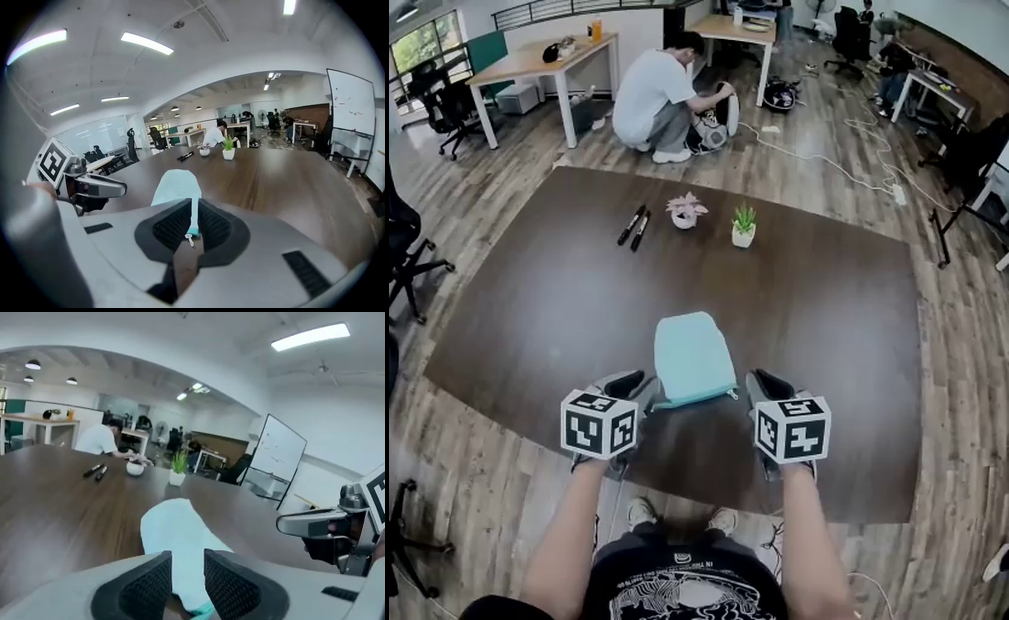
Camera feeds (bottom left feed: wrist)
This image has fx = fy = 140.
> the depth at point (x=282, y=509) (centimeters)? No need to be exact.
255
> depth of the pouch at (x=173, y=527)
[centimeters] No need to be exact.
20
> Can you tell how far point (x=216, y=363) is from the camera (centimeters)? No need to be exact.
261
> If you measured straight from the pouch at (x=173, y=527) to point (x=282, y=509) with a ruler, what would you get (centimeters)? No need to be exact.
315
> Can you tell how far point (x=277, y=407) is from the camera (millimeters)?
3121
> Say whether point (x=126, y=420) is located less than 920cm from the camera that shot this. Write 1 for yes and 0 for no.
1
